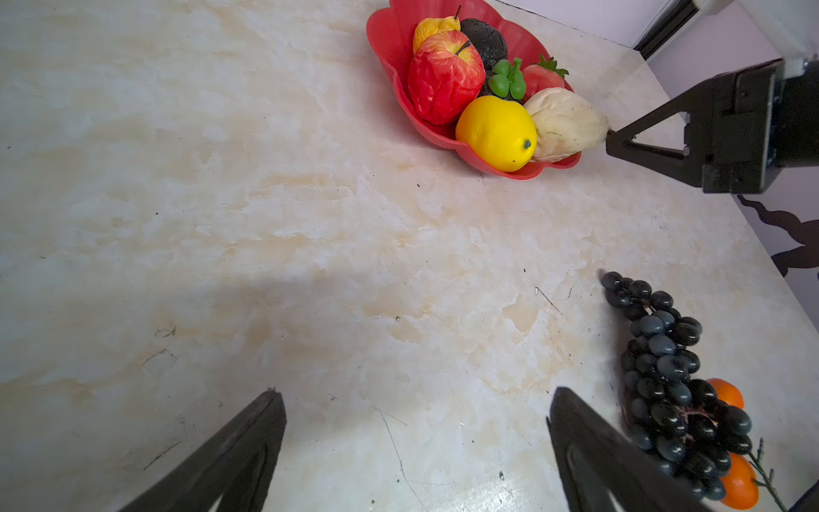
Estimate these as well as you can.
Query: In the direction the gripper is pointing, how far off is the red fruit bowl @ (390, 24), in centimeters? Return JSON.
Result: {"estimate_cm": 28.2}
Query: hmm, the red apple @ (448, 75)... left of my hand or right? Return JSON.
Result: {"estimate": "right"}
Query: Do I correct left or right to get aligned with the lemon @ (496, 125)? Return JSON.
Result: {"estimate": "right"}
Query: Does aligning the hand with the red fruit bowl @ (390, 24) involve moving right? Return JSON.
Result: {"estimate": false}
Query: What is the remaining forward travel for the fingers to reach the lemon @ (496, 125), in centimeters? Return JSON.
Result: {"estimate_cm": 19.9}
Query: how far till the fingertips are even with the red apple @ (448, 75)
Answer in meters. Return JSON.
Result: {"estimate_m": 0.231}
